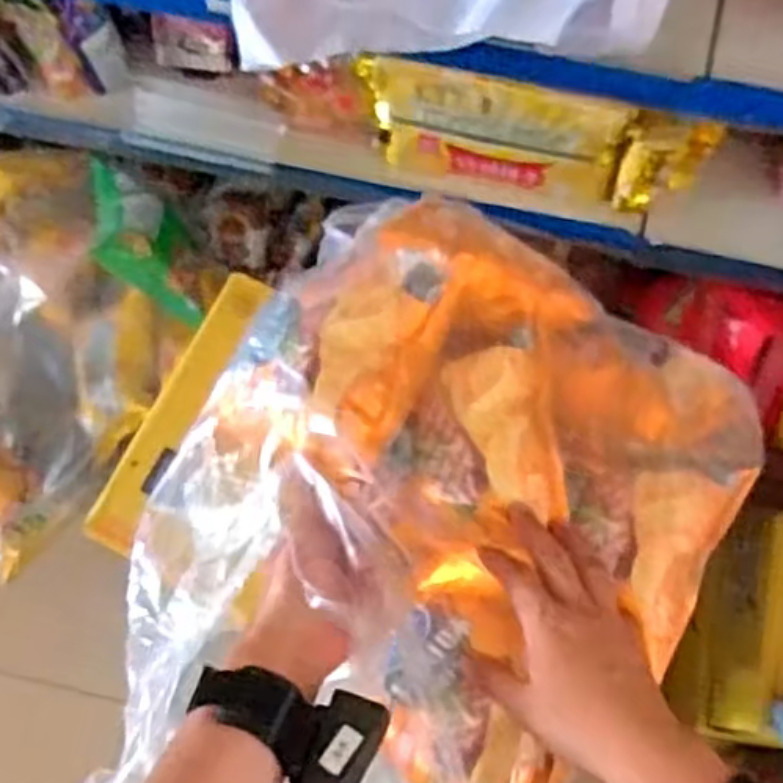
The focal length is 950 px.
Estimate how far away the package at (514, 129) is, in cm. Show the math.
Edge pixels: (358, 71), (630, 126)
Physical size: about 28.1 cm
Apparent size = sqrt((630 - 358)^2 + (126 - 71)^2) = 278 px
Distance = focal length * physical size / apparent size = 950 * 28.1 / 278 = 96.0 cm
